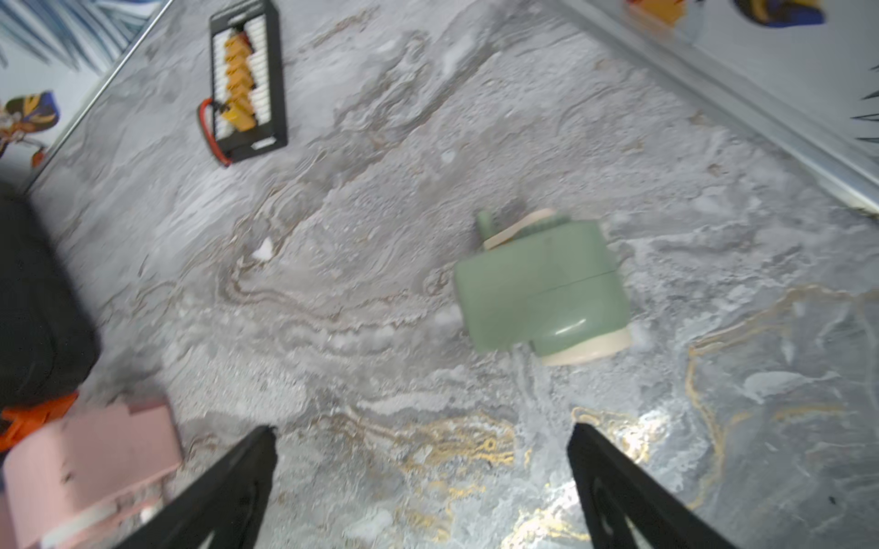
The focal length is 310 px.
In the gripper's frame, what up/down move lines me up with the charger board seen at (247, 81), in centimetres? up by 10.6 cm
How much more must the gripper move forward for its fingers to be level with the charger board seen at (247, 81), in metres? roughly 0.261 m
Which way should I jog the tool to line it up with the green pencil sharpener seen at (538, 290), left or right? right
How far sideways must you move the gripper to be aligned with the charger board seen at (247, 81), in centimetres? left by 16.7 cm
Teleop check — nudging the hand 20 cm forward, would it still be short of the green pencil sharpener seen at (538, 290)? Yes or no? no
